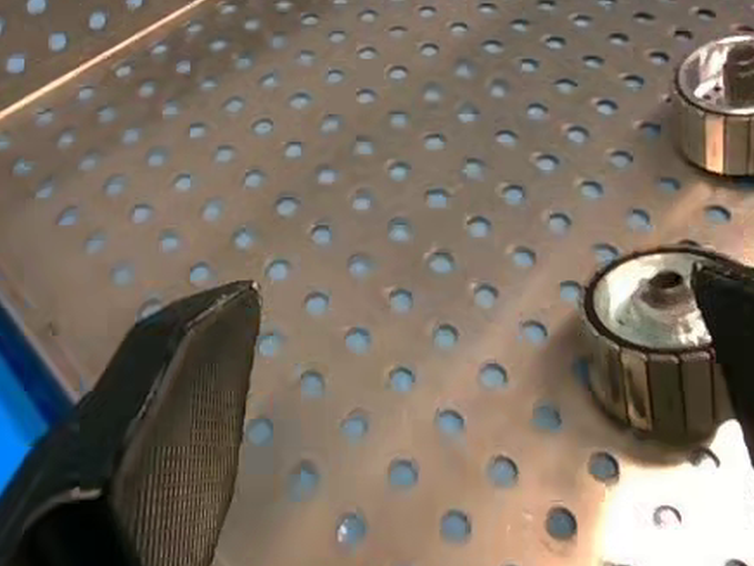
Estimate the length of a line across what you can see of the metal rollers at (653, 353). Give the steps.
Actual size ≈ 4.4 cm
Edge pixels: (643, 252), (662, 440)
Apparent size = √((662 - 643)² + (440 - 252)²) = 189 px
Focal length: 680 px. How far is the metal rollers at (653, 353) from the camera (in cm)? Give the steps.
Distance = focal length × actual size / apparent size = 680 × 4.4 / 189 = 15.8 cm
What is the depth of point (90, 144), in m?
0.234
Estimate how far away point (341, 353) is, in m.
0.179
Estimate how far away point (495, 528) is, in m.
0.150
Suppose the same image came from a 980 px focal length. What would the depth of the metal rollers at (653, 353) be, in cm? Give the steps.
Distance = focal length × actual size / apparent size = 980 × 4.4 / 189 = 22.8 cm
